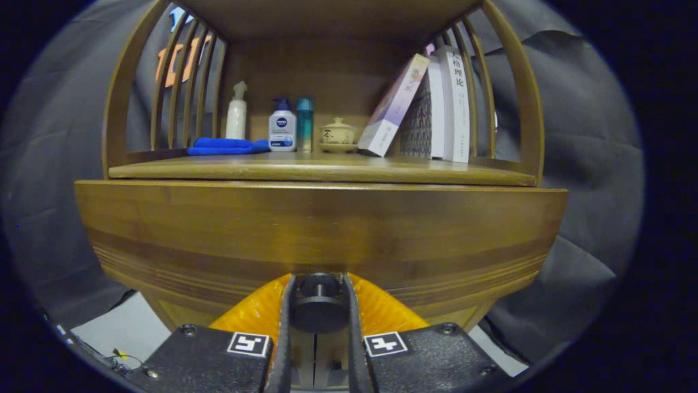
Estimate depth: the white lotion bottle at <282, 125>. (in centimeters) 43 cm
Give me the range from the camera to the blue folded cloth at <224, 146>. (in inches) 13 in
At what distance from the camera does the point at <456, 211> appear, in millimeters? 143 mm
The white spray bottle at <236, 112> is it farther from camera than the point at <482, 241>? yes
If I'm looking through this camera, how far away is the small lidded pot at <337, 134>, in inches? 17 in
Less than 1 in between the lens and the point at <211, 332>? no
